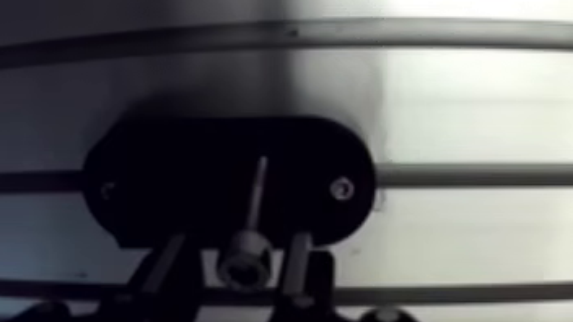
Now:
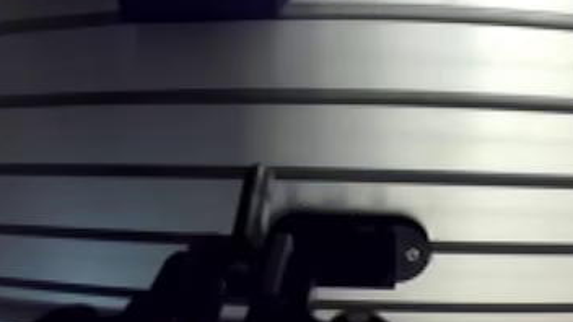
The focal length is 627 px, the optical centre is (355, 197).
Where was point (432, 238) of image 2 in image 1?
[377, 157]
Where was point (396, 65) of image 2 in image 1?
out of view
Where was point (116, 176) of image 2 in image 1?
out of view
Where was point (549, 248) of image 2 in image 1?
out of view
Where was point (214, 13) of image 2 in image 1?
out of view
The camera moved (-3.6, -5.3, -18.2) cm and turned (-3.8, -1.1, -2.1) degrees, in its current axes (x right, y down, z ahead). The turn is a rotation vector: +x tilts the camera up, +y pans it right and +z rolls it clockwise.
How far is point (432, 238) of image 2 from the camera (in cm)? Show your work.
Same point in image 1: (377, 157)
Lens distortion: small
With the camera's turn undone = (377, 157) rotated by (3.8, 1.1, 2.1) degrees = (391, 116)
Disparity in y = 116 - 238 = -122 px
Pixels from centre = 116 - 197 = -81 px
Depth = (focal length × move down - pixels from centre × move ahead) / disparity = (627 × (-5.3) - (-81) × (-18.2)) / (-122) = (-3323.1 - 1474.2) / (-122) = -4797.3 / (-122) = 39.3 cm
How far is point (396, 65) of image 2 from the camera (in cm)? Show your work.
Same point in image 1: out of view, so can't triangulate
Depth ≈ 34.2 cm
